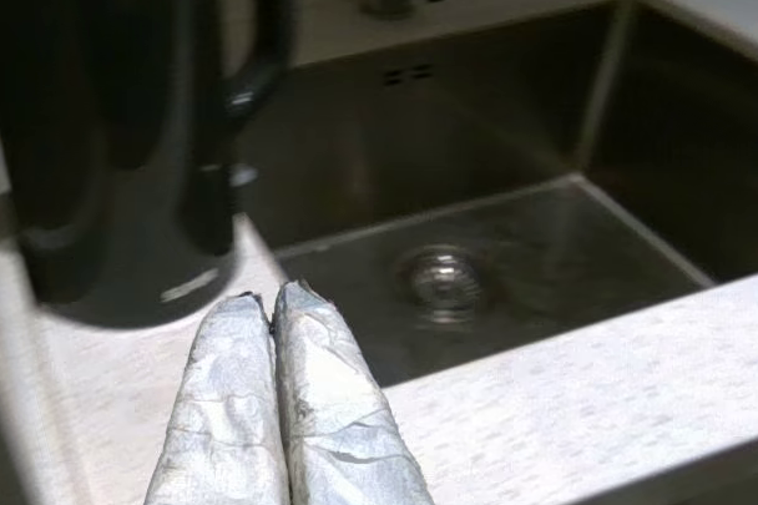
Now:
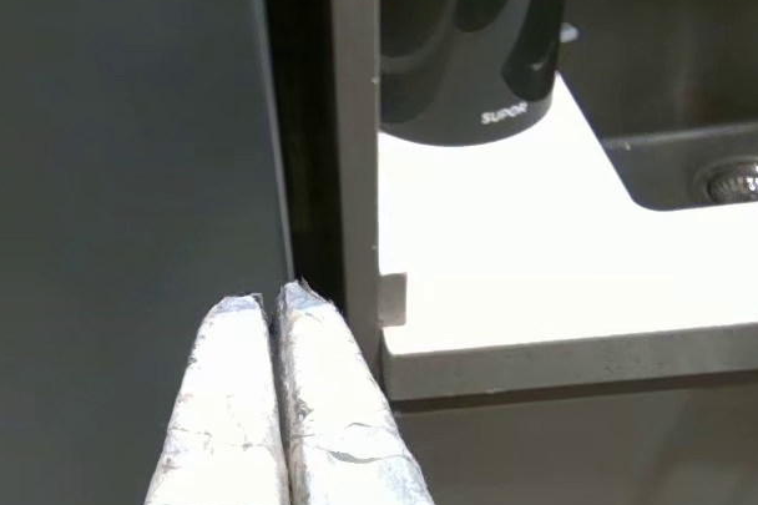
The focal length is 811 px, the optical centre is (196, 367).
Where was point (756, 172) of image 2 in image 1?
[442, 261]
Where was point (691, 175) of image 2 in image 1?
[386, 272]
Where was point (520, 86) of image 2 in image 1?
[200, 237]
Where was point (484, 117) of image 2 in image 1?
[166, 295]
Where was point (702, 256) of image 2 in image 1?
[434, 439]
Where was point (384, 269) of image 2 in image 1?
out of view
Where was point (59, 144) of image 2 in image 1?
out of view
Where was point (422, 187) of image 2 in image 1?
[108, 388]
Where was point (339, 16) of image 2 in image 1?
out of view
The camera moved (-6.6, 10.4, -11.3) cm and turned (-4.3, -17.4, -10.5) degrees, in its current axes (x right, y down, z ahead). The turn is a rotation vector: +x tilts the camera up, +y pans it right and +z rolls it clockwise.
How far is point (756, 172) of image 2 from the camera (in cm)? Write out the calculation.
Same point in image 1: (442, 261)
Lens distortion: too large to triangulate
Depth ≈ 82.3 cm
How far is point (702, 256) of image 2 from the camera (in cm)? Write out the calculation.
Same point in image 1: (434, 439)
Lens distortion: small
With the camera's turn undone = (434, 439) rotated by (4.3, 17.4, 10.5) degrees = (719, 457)
Parallax in y = 457 − 256 = 201 px
Pixels from centre = 457 − 367 = 90 px
Depth = (focal length × move down − pixels from centre × move ahead) / parallax = (811 × 10.4 − 90 × (-11.3)) / 201 = (8434.4 − (-1017)) / 201 = 9451.4 / 201 = 47.0 cm
